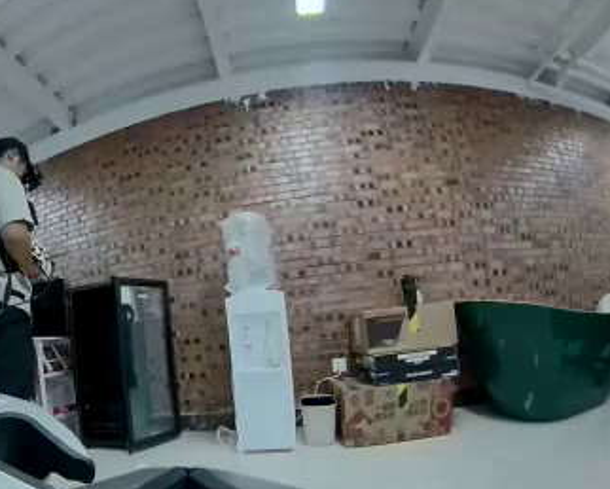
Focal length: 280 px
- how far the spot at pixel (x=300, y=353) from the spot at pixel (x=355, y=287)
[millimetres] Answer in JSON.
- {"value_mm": 563}
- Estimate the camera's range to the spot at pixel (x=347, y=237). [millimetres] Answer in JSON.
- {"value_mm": 2056}
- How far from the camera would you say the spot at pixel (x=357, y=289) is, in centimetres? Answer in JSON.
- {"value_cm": 197.0}
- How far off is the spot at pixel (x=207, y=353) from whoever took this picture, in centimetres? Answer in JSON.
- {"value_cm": 172.2}
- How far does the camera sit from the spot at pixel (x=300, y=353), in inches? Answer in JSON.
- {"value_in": 71.2}
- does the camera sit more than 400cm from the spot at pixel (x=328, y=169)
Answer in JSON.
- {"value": false}
